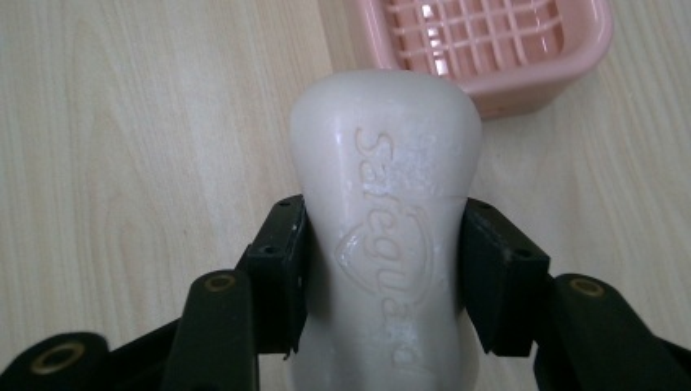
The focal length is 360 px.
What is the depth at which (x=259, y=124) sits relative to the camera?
0.152 m

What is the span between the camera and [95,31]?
157 mm

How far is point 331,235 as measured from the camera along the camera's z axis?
0.072 m

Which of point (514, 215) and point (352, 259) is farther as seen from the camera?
point (514, 215)

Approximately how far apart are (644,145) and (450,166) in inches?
5.13

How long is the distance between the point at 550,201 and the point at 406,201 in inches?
4.18

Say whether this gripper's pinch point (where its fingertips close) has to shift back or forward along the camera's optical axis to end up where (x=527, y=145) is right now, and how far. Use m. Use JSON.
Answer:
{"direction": "forward", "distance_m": 0.037}

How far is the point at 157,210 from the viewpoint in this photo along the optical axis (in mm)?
149

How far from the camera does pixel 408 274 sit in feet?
0.228

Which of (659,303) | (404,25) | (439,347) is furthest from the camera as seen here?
(659,303)

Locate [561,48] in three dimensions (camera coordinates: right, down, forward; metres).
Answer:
(0.081, -0.055, 0.132)

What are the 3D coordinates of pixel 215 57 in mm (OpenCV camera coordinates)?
(-57, -60, 155)

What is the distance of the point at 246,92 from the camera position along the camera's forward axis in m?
0.153

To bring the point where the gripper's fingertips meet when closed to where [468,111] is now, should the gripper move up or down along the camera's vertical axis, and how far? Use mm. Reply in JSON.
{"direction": "up", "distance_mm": 25}

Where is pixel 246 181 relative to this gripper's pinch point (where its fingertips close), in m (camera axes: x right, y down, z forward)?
(-0.050, -0.012, 0.037)

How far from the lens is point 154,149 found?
0.497 feet

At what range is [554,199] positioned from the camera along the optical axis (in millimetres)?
147

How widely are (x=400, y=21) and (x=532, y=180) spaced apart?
0.278 feet

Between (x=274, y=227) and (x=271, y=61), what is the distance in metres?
0.102

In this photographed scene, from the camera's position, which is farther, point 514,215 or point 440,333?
point 514,215

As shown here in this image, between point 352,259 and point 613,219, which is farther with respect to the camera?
point 613,219

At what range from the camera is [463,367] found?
0.243 ft

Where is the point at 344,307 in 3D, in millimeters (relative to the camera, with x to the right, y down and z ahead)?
(0, 22, 70)

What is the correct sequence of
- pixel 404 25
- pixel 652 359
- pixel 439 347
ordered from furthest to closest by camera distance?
pixel 404 25, pixel 439 347, pixel 652 359

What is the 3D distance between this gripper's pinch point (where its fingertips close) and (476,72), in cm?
6.2

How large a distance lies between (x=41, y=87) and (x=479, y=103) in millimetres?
186

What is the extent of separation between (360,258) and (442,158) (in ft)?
0.086
